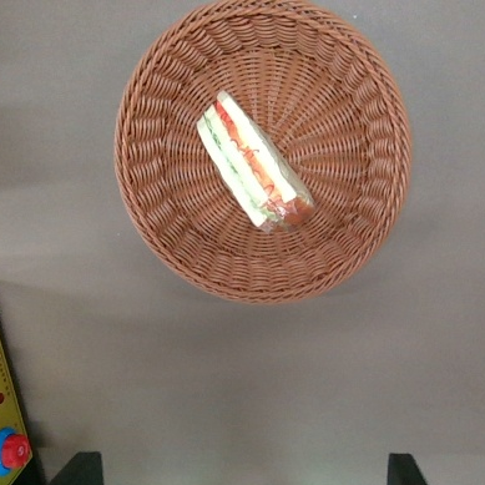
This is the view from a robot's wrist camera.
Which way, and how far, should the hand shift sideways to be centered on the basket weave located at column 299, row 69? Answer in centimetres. 2.9 cm right
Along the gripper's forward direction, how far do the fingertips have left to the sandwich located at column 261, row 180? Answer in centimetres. Roughly 28.7 cm
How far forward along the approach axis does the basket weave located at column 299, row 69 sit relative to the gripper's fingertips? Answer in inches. Roughly 14.4 in
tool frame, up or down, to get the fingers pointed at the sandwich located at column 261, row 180 Up
